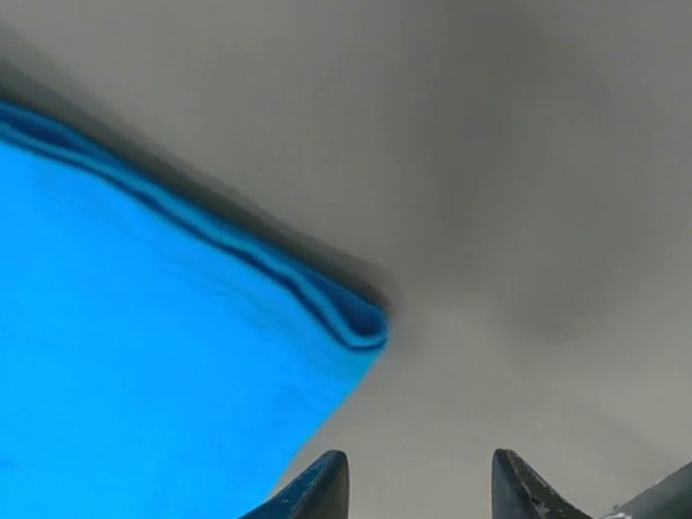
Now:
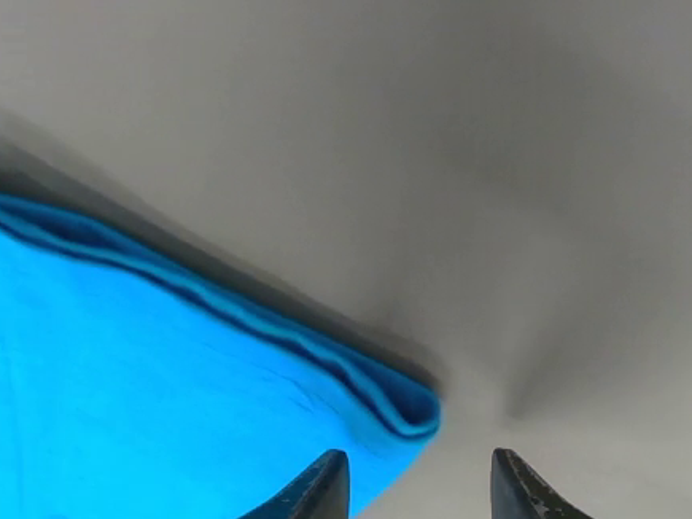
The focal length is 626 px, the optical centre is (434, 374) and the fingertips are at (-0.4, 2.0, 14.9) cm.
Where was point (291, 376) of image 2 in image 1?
[245, 289]
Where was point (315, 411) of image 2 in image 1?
[266, 326]
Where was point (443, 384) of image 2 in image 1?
[390, 302]
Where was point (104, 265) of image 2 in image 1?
[66, 164]
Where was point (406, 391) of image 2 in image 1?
[355, 305]
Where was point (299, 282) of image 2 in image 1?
[256, 192]
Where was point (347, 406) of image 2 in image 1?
[298, 319]
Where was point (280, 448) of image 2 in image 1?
[232, 369]
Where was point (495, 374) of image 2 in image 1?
[441, 299]
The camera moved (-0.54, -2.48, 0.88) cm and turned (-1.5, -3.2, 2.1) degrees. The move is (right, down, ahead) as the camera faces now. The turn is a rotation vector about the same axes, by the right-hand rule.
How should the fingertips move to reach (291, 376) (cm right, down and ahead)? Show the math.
Match in image 1: (245, 289)
Lens distortion: small
With the camera's turn undone = (245, 289) rotated by (1.5, 3.2, -2.1) degrees = (279, 280)
Parallax in y = 280 - 376 = -96 px
Pixels from centre = 280 - 374 = -94 px
Depth = (focal length * move down - pixels from centre * move ahead) / parallax = (626 * (-2.48) - (-94) * 0.88) / (-96) = (-1552.48 - (-82.72)) / (-96) = -1469.76 / (-96) = 15.3 cm
Right of the camera = (x - centre x) * depth / focal length = (291 - 434) * 15.3 / 626 = -3.5 cm
Down from the camera = (y - centre y) * depth / focal length = (376 - 374) * 15.3 / 626 = 0.0 cm
From the fingertips = (right, down, depth) - fingertips = (-3.5, 0.0, 15.3) - (-0.4, 2.0, 14.9) = (-3.1, -2.0, 0.4) cm
Would the fingertips close on that exact spot? no
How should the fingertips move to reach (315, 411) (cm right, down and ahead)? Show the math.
Match in image 1: (266, 326)
Lens distortion: small
With the camera's turn undone = (266, 326) rotated by (1.5, 3.2, -2.1) degrees = (301, 316)
Parallax in y = 316 - 411 = -95 px
Pixels from centre = 316 - 374 = -58 px
Depth = (focal length * move down - pixels from centre * move ahead) / parallax = (626 * (-2.48) - (-58) * 0.88) / (-95) = (-1552.48 - (-51.04)) / (-95) = -1501.44 / (-95) = 15.8 cm
Right of the camera = (x - centre x) * depth / focal length = (315 - 434) * 15.8 / 626 = -3.0 cm
Down from the camera = (y - centre y) * depth / focal length = (411 - 374) * 15.8 / 626 = 0.9 cm
From the fingertips = (right, down, depth) - fingertips = (-3.0, 0.9, 15.8) - (-0.4, 2.0, 14.9) = (-2.6, -1.1, 0.9) cm
Would the fingertips close on that exact spot? maybe
